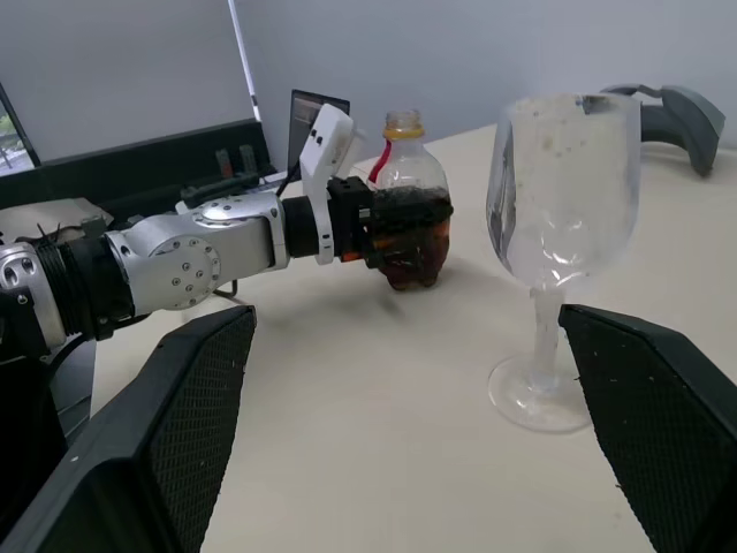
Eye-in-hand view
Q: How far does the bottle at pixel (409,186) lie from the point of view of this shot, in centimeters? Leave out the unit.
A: 37.9
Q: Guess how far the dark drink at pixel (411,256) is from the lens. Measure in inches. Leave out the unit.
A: 15.7
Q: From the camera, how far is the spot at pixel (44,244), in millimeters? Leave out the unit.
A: 287
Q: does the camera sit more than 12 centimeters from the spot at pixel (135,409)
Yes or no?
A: no
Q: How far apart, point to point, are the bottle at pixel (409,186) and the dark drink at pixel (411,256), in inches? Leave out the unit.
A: 2.4
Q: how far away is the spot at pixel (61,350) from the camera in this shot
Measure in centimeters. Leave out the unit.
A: 30.0
